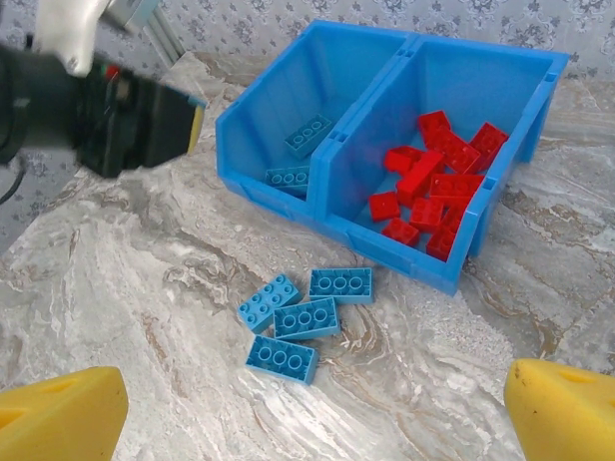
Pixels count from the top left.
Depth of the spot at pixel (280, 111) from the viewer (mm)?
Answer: Approximately 512mm.
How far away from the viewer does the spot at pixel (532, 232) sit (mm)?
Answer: Approximately 393mm.
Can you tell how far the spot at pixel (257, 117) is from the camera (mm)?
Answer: Approximately 483mm.
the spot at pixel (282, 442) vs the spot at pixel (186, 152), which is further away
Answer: The spot at pixel (282, 442).
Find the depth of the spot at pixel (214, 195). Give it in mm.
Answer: Approximately 544mm.
